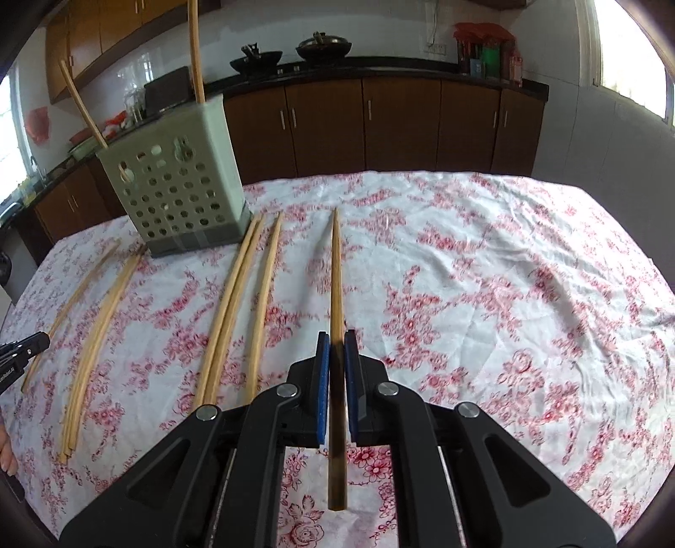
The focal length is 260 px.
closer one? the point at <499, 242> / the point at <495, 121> the point at <499, 242>
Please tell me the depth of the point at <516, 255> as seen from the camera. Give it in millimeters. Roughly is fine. 208 mm
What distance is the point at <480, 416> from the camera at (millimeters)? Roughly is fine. 61 mm
